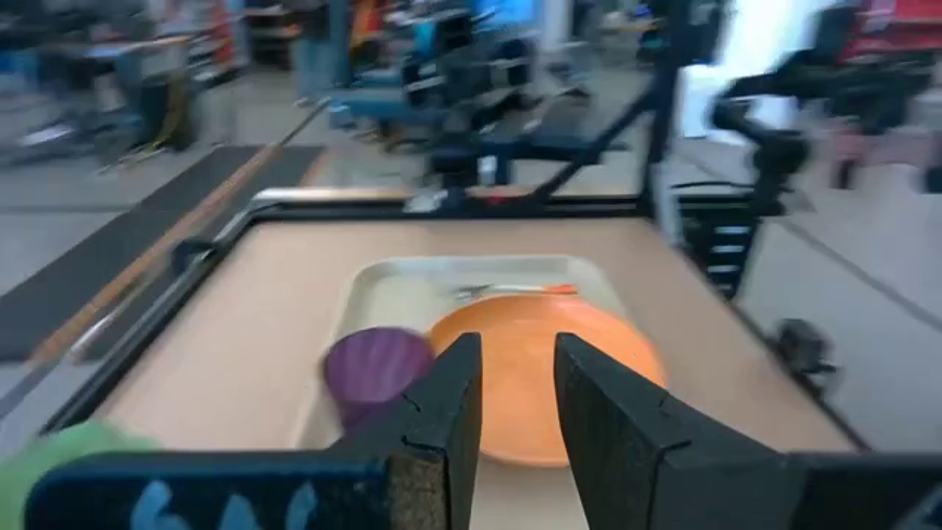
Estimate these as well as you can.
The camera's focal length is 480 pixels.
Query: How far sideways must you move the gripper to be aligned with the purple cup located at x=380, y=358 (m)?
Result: 0.089 m left
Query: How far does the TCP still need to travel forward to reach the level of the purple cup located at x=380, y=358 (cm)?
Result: around 24.5 cm
